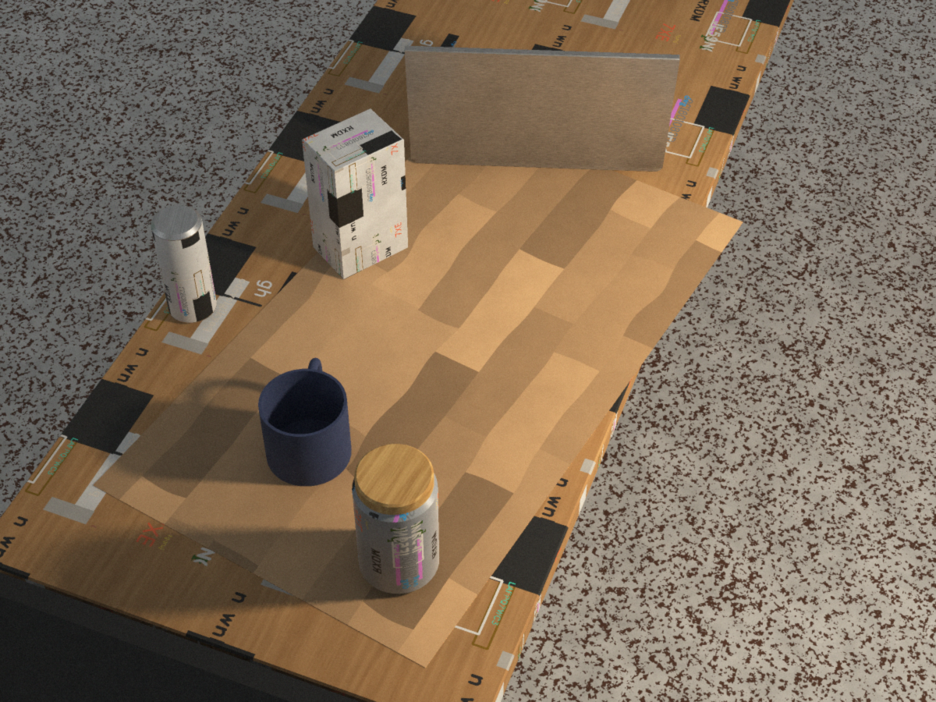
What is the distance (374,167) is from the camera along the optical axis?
1.618m

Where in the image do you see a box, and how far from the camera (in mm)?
(356,193), 1627 mm

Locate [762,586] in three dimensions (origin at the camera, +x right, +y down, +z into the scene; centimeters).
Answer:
(45.4, 36.4, 233.2)

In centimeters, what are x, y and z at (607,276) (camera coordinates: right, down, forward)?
(15.7, -8.4, 171.0)

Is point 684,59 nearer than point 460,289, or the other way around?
point 460,289

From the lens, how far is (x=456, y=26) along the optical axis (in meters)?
2.024

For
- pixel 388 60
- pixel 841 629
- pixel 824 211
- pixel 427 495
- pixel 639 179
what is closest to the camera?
pixel 427 495

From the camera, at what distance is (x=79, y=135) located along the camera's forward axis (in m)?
3.041

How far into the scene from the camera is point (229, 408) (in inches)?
62.24

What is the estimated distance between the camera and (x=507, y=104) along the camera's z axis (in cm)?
173.8

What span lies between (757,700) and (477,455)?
87.8cm

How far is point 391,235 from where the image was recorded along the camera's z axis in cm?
170.8

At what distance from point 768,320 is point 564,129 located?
1.048 meters

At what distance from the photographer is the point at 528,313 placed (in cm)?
167.2

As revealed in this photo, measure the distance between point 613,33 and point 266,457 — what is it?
0.822m

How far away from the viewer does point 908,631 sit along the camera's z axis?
7.478 ft

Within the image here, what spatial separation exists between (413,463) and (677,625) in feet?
3.440

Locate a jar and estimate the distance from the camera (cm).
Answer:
(396,518), 133.6 cm

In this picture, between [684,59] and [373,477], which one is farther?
[684,59]
